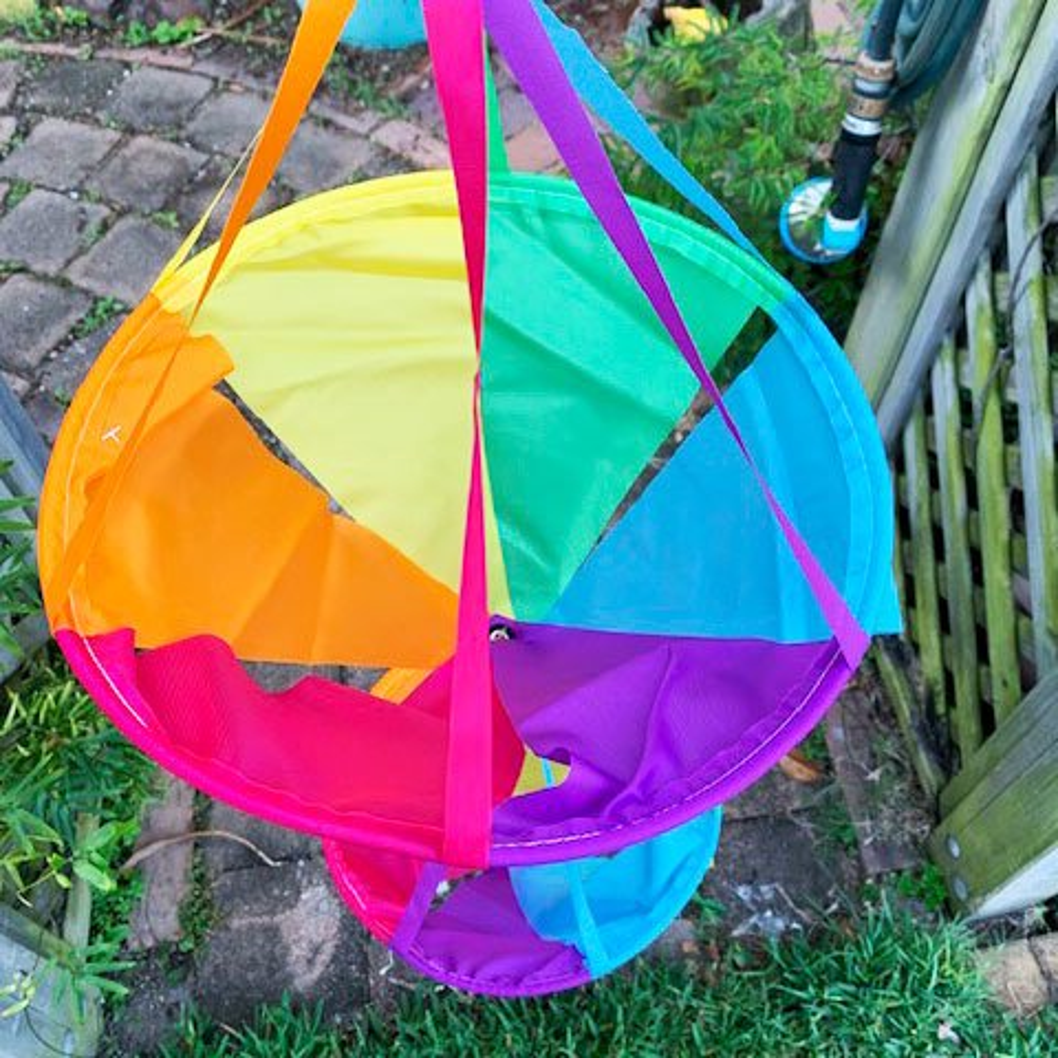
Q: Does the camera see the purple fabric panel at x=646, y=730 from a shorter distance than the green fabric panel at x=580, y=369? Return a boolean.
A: True
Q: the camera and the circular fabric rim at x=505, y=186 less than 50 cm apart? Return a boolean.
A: False
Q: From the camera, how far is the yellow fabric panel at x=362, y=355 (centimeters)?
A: Its depth is about 75.0 cm.
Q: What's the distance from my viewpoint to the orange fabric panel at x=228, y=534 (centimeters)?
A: I'd estimate 72.4 cm.
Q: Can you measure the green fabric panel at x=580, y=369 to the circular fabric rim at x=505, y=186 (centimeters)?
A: It comes to 9.7 cm.
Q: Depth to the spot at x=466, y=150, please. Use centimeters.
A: 49.5 cm from the camera.
